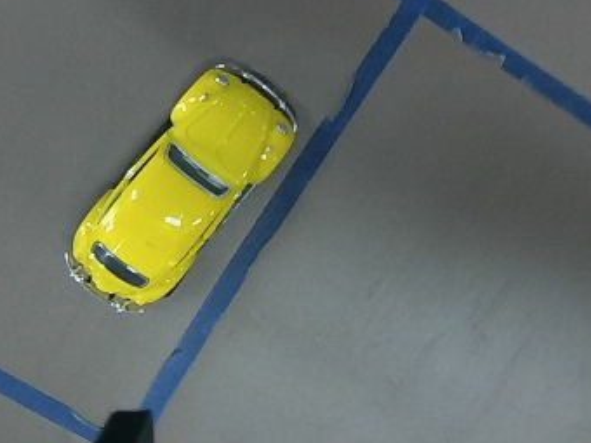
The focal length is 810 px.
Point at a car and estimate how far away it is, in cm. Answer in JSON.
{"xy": [228, 134], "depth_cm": 31.7}
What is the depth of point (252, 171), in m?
0.323
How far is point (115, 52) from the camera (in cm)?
34.1
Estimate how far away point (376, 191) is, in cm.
35.5
